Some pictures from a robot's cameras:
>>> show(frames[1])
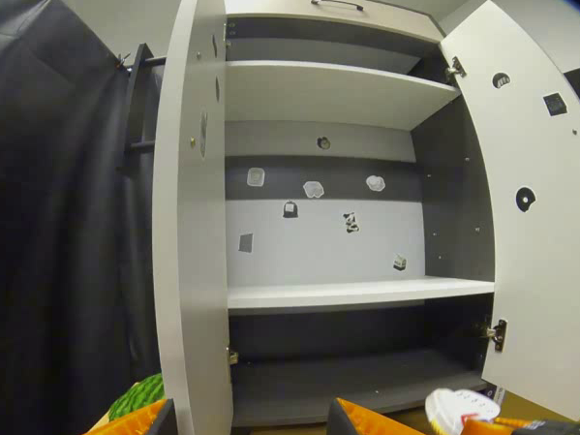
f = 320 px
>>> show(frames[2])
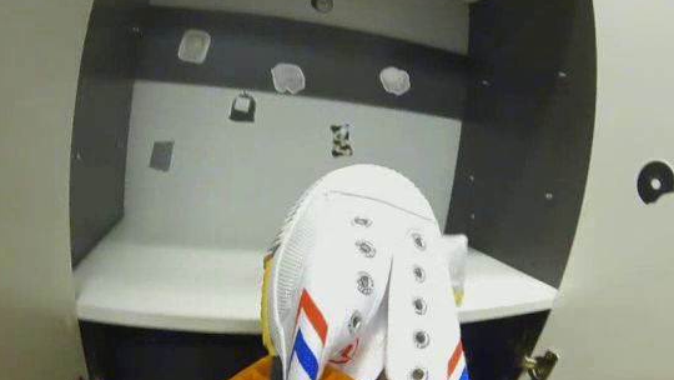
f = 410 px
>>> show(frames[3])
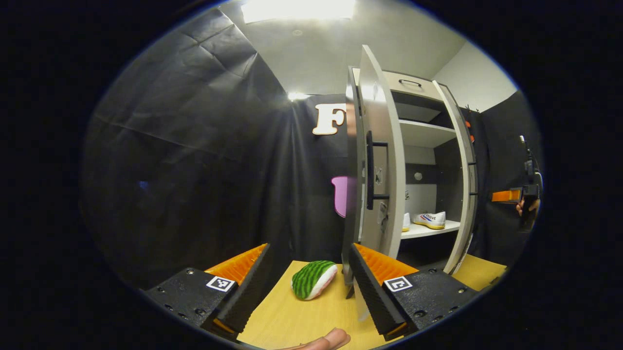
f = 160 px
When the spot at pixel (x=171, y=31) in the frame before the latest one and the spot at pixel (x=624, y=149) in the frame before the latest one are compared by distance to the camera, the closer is the spot at pixel (x=624, y=149) in the frame before the latest one.
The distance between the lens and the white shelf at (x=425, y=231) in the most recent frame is 397 mm.
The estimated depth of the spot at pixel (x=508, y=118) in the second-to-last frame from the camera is 476 mm.
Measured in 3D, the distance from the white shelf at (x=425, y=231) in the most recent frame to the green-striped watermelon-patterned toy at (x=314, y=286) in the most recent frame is 463 mm.
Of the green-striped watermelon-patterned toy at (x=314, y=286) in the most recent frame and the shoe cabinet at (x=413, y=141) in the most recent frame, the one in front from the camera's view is the green-striped watermelon-patterned toy.
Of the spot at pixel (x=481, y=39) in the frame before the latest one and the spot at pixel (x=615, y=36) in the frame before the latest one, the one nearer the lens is the spot at pixel (x=615, y=36) in the frame before the latest one.
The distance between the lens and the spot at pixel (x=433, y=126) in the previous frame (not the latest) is 561 mm.
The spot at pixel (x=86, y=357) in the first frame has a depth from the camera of 603 mm.
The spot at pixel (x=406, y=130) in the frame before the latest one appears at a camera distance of 549 mm.
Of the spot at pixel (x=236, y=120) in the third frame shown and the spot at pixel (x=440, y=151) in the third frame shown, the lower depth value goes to the spot at pixel (x=236, y=120) in the third frame shown.
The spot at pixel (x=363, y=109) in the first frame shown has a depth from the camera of 640 mm.
